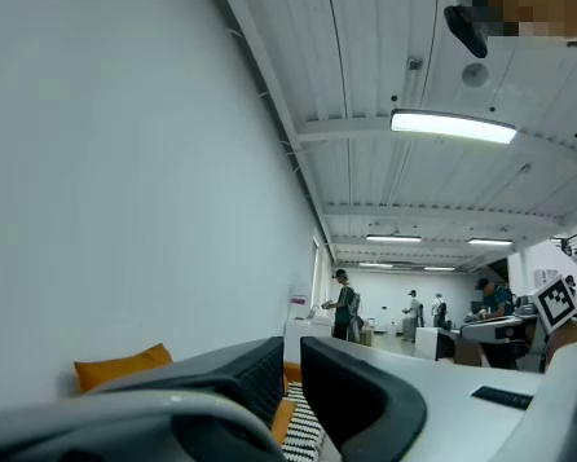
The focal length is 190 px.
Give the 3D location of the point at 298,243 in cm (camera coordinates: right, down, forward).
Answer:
(13.4, 17.8, 268.6)

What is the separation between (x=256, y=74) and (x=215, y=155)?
95.8 centimetres

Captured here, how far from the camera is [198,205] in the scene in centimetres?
91.8

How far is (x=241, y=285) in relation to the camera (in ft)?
4.250

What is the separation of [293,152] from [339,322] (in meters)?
2.756

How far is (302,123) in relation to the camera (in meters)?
1.881

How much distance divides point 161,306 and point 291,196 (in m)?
1.920

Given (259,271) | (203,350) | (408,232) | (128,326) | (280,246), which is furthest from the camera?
(408,232)

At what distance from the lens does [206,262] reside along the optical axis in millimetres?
968

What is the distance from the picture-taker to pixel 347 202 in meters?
3.407

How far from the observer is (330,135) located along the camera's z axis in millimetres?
1783

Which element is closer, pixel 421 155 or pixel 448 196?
pixel 421 155

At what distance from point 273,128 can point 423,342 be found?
511.3 cm

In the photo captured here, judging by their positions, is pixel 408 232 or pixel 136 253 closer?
pixel 136 253

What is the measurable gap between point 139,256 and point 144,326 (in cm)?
26.6

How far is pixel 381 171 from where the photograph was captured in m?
2.457

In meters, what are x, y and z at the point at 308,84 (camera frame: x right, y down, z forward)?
(0.172, -1.278, 1.496)

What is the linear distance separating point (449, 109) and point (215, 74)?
6.509ft

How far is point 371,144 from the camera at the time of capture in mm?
2039

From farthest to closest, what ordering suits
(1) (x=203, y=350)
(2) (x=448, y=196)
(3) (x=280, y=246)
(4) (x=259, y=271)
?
(2) (x=448, y=196) > (3) (x=280, y=246) > (4) (x=259, y=271) > (1) (x=203, y=350)

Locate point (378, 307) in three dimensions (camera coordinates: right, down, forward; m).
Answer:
(2.354, 1.974, 4.609)

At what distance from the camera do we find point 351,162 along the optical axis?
239.6cm

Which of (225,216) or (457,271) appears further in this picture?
(457,271)
